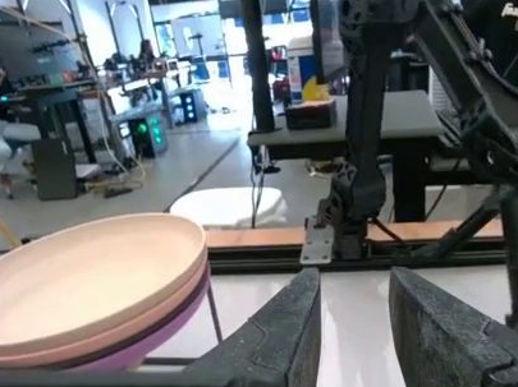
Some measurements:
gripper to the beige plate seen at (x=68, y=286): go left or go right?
left

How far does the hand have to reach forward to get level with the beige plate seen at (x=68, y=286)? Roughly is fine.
210 millimeters

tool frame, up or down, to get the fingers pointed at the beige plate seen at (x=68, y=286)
down

